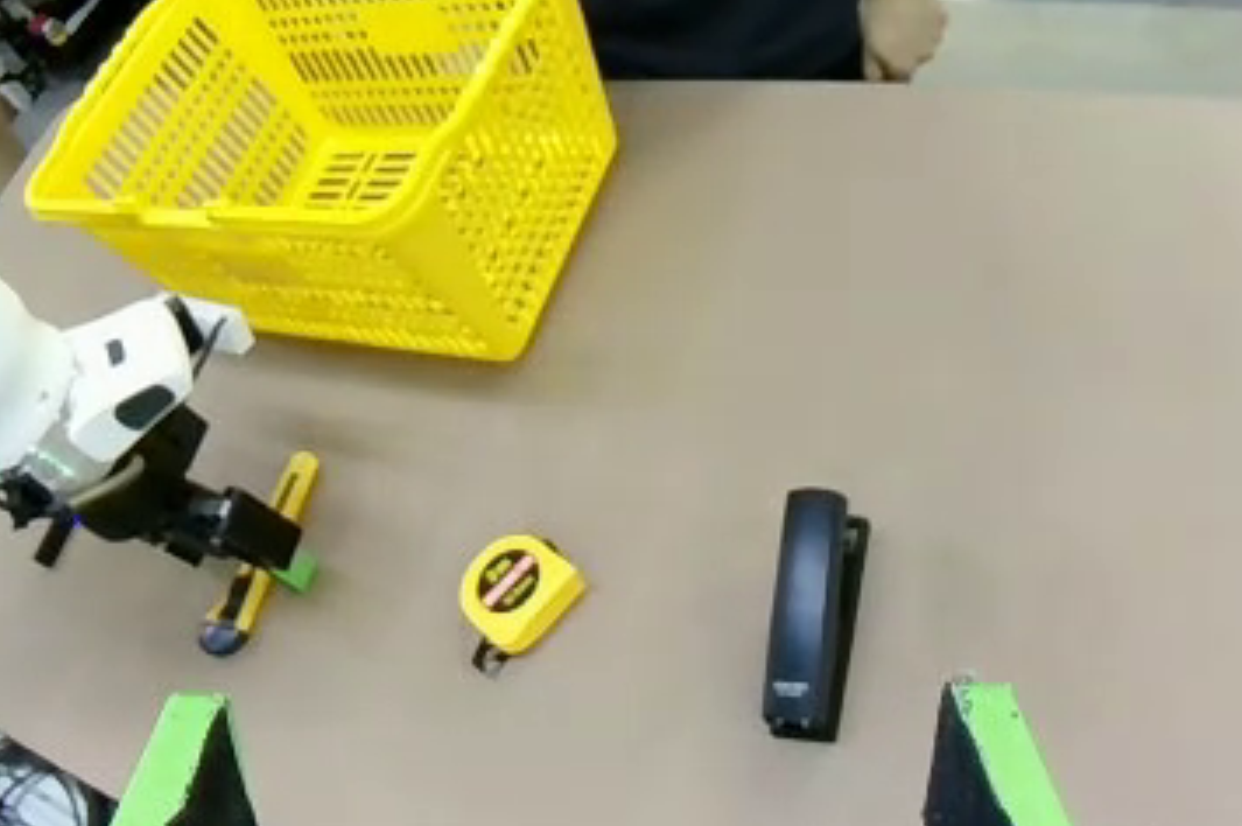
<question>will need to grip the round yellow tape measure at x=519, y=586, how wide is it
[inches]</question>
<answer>Roughly 2.5 inches.</answer>
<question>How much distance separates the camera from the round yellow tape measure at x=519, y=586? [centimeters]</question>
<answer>Roughly 67.8 centimeters.</answer>
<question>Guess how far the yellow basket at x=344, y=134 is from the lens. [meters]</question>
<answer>Roughly 1.002 meters.</answer>
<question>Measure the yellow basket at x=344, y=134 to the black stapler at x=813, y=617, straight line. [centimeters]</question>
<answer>Roughly 59.4 centimeters.</answer>
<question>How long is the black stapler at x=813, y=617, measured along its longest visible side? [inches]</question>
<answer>Roughly 4.7 inches.</answer>
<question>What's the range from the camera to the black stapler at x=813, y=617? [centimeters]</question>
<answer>Roughly 57.4 centimeters.</answer>
